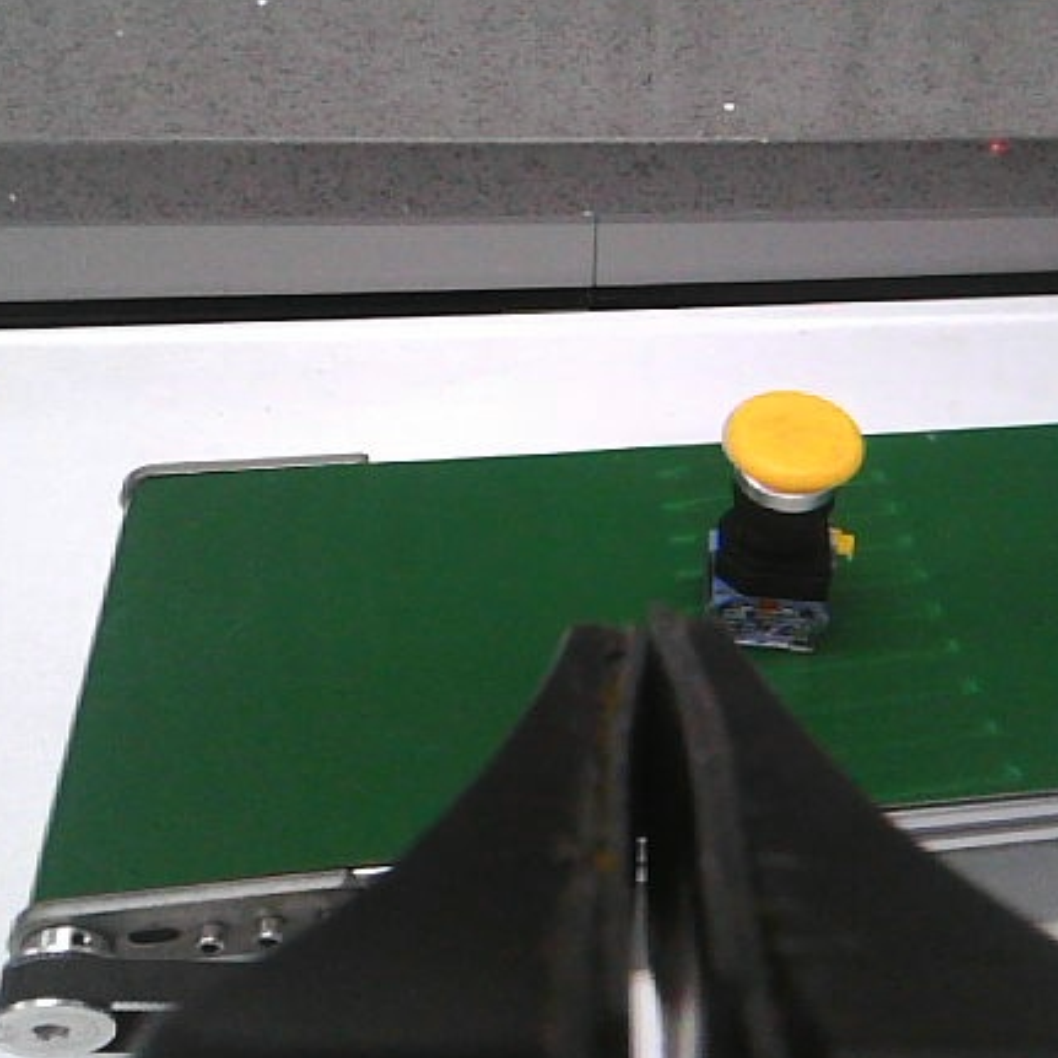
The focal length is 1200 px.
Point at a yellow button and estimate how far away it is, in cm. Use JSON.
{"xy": [796, 443], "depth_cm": 32.7}
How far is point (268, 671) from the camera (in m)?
0.344
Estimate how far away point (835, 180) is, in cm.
56.8
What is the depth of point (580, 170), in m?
0.548
